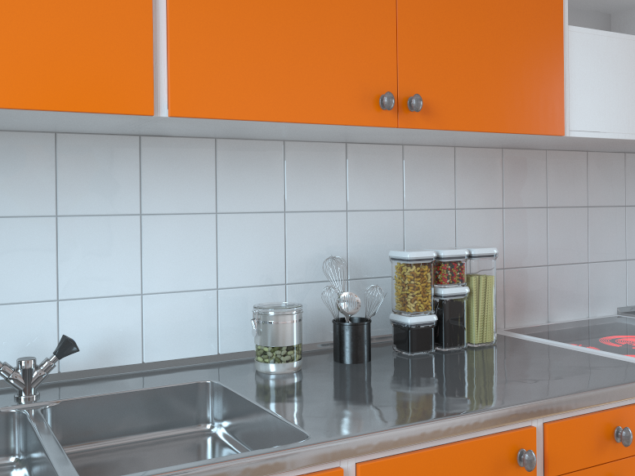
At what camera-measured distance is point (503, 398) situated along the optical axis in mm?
1411

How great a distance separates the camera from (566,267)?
7.76ft

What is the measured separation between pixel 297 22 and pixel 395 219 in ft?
2.41

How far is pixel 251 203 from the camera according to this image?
1.82 metres

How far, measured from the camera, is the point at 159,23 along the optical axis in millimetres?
1342

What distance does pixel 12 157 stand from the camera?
61.0 inches

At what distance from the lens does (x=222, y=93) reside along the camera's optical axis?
1394 mm

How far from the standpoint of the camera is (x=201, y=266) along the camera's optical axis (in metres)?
1.76

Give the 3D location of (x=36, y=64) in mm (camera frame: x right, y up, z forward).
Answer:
(-481, 298, 1230)

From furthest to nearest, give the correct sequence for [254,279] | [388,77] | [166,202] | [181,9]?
1. [254,279]
2. [166,202]
3. [388,77]
4. [181,9]

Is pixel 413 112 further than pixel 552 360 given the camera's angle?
No

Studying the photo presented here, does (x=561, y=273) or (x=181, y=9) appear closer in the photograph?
(x=181, y=9)

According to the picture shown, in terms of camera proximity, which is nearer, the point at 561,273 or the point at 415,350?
the point at 415,350

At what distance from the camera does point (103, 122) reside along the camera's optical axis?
143 cm

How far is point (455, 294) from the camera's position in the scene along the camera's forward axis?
1872 millimetres

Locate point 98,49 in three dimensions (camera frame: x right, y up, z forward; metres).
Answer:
(-0.39, 0.34, 1.28)

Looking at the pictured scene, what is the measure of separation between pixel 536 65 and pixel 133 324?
1.16 m

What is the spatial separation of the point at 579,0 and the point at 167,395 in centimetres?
173

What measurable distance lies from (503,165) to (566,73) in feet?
1.39

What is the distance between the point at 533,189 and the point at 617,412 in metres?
0.94

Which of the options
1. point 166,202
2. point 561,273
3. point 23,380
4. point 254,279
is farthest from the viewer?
point 561,273

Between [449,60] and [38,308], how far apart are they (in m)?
1.08

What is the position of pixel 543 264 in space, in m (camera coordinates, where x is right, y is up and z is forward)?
(0.72, -0.08, 2.31)
